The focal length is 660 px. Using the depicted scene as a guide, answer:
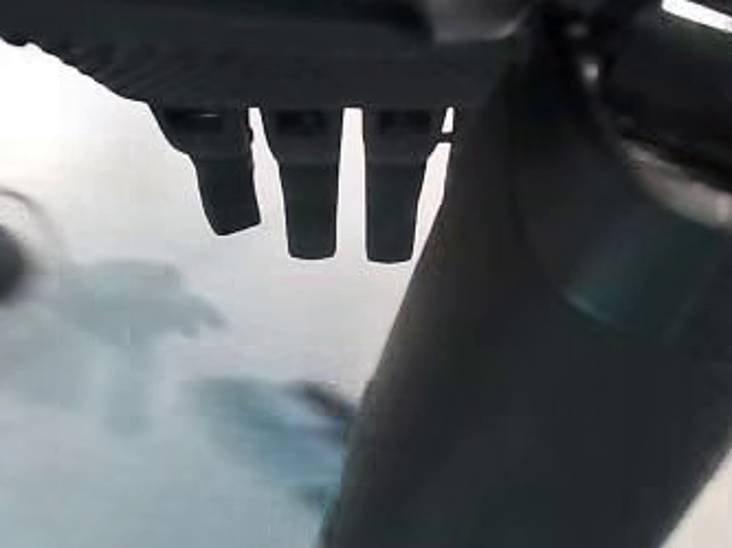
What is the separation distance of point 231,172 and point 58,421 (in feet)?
1.652

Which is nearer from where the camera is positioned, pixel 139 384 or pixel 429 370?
pixel 429 370

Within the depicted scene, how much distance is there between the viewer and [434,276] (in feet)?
0.200

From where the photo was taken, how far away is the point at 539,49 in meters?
0.054

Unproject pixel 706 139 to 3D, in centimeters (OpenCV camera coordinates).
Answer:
(2.5, -1.0, 5.0)

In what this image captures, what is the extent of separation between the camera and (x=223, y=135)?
13.1cm

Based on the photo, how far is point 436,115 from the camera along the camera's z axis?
122mm

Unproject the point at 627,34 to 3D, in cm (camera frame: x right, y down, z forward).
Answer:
(1.9, -1.7, 4.9)

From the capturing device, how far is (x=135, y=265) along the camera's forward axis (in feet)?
1.968

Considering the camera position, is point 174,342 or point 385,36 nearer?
point 385,36

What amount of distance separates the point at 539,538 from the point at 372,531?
1.7cm

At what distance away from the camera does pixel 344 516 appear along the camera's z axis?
2.80 inches

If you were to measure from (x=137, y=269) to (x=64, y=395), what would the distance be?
0.126m

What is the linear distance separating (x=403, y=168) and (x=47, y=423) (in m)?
0.535

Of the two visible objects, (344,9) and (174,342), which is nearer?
(344,9)

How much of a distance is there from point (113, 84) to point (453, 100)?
3.5cm

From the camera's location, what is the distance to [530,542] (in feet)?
0.194

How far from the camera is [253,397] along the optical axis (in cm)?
65.3

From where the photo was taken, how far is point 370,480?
0.218ft

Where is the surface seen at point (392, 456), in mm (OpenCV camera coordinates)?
(3, 18, 63)
